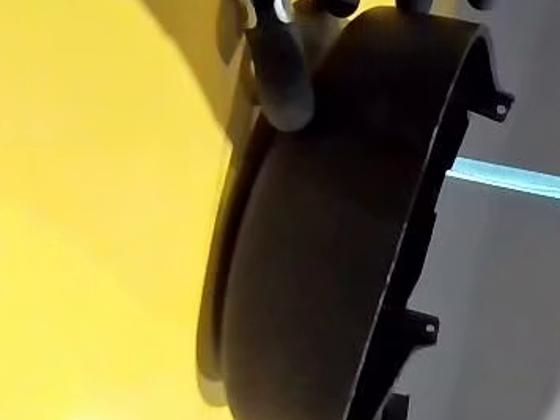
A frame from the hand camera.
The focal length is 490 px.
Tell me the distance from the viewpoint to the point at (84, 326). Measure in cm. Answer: 12.0 centimetres.
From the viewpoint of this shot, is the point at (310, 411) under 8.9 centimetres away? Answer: No.
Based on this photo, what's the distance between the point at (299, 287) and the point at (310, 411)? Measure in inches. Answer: 1.5 inches.
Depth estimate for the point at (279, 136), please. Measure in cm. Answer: 14.1 centimetres.
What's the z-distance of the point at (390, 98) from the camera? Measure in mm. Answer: 131 millimetres.
